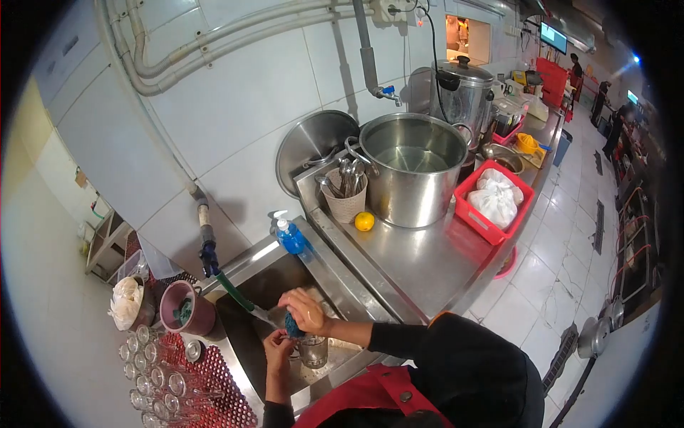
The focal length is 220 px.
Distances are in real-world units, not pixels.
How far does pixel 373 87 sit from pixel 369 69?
50 mm

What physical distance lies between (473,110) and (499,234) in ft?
1.332

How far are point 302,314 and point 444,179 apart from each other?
50.6 centimetres

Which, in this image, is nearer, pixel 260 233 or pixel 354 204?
pixel 354 204

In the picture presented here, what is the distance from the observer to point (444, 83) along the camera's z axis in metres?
0.544

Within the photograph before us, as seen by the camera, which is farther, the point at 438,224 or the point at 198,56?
the point at 438,224

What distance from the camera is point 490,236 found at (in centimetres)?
56.1

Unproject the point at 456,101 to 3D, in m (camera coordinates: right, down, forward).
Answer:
(0.382, -0.366, 0.563)

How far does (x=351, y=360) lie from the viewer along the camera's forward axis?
1.591 ft

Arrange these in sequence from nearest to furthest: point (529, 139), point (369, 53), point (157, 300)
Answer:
point (369, 53), point (157, 300), point (529, 139)

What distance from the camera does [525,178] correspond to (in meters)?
0.761

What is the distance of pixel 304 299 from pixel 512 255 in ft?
4.334

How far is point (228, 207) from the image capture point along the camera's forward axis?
23.84 inches

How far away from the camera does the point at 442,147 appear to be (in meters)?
0.729

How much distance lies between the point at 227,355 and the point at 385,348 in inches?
19.06

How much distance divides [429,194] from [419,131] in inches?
18.29

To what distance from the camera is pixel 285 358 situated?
38.9 centimetres

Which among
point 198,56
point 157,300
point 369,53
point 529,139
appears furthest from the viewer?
point 529,139

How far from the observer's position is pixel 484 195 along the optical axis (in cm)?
59.2

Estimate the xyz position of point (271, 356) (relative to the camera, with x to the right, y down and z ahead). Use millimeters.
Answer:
(-141, 304, 387)

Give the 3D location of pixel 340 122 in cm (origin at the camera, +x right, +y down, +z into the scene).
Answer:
(0.9, -29.1, 65.0)

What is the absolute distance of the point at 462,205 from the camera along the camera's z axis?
0.614 meters
